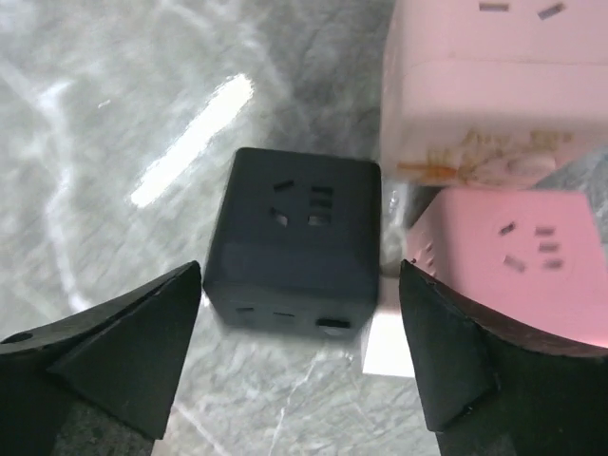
Question: If the black cube at pixel column 295, row 237 and the pink sockets were swept rightward together in the camera's view, which of the black cube at pixel column 295, row 237 or the pink sockets would be at the back, liable to be bumped from behind?
Answer: the black cube

Question: Asked which side of the black cube at pixel column 295, row 237 the pink sockets is on, which answer would be a lie, left or right?
Answer: left

